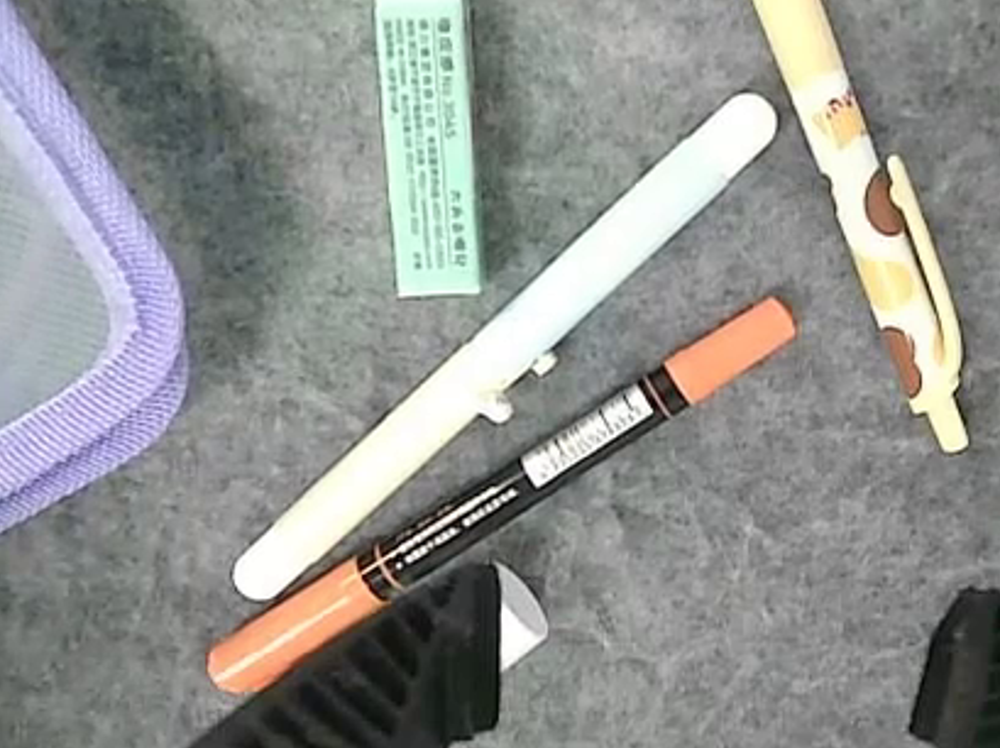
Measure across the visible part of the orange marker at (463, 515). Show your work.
Physical size ≈ 14.1 cm
Edge pixels: (211, 680), (786, 305)
Apparent size = √((786 - 211)² + (680 - 305)²) = 686 px
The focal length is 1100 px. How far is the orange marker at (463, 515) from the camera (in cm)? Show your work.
Depth = focal length × physical size / apparent size = 1100 × 14.1 / 686 = 22.6 cm
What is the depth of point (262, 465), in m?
0.231
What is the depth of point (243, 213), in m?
0.221
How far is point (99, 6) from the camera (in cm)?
21.4
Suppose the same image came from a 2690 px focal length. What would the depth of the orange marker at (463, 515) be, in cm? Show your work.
Depth = focal length × physical size / apparent size = 2690 × 14.1 / 686 = 55.3 cm
